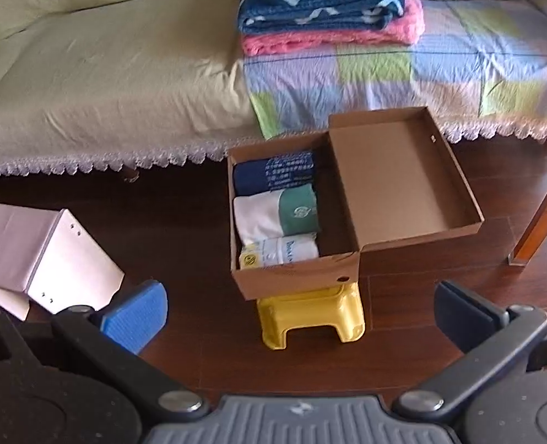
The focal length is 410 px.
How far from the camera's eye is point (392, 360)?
2.590 feet

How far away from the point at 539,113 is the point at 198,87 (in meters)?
0.768

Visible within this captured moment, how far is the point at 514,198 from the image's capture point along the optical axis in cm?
95.0

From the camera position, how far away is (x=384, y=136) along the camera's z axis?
2.533ft

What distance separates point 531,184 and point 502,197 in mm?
112

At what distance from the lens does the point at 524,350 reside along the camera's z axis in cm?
7.0

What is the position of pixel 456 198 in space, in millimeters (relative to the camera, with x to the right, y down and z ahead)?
(319, -39, 666)

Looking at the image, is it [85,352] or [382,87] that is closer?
[85,352]

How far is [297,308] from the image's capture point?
28.72 inches

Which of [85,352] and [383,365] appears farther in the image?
[383,365]

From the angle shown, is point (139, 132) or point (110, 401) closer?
point (110, 401)

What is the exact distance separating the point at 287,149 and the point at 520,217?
62.6 centimetres

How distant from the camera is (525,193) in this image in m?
0.952

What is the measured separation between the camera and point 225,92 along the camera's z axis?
820 millimetres

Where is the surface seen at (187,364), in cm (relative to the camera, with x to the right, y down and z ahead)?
(-19.2, 31.3, 85.3)

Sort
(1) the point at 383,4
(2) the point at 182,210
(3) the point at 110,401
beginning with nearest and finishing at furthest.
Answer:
(3) the point at 110,401 < (1) the point at 383,4 < (2) the point at 182,210

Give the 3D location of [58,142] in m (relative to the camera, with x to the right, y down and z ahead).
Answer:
(-0.557, -0.195, 0.941)

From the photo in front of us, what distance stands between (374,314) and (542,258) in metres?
0.446

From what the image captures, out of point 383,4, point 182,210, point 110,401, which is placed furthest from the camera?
point 182,210

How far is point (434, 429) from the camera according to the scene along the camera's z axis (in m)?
0.053

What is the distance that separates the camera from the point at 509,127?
0.826 meters

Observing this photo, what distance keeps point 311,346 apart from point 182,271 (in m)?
0.362

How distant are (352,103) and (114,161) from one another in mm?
601
